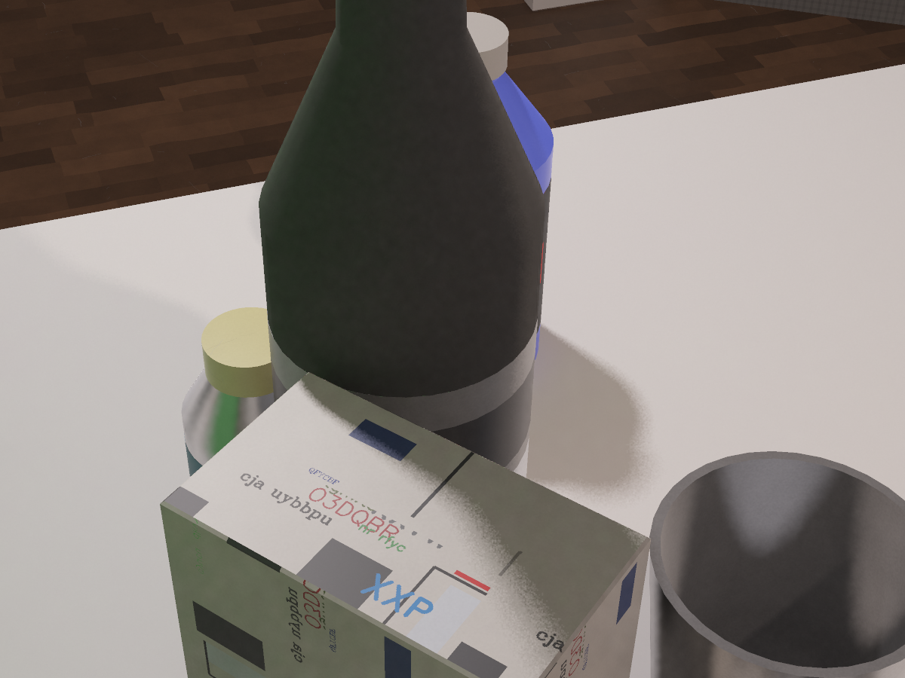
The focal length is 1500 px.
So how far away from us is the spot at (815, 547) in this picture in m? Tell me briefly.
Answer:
Estimated at 0.448 meters.
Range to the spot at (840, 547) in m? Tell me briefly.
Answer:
0.443 meters from the camera.
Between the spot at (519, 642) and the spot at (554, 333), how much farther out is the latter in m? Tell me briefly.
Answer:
The spot at (554, 333) is farther by 0.321 meters.
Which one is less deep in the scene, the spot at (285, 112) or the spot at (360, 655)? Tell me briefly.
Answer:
Closer: the spot at (360, 655)
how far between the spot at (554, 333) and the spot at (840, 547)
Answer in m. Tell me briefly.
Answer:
Approximately 0.223 meters.
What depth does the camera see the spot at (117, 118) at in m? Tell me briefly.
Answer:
Looks like 2.290 meters.
